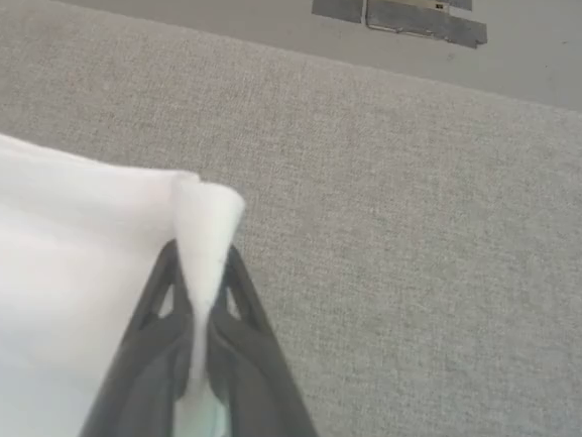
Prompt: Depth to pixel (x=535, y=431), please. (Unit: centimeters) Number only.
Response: 20.0

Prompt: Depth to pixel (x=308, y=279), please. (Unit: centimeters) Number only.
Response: 20.3

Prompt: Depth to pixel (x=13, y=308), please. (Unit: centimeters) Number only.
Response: 14.7

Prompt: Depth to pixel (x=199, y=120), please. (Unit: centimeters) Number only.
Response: 22.4

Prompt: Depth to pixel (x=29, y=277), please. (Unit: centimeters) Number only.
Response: 14.8

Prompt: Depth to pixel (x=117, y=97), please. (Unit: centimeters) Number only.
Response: 22.0

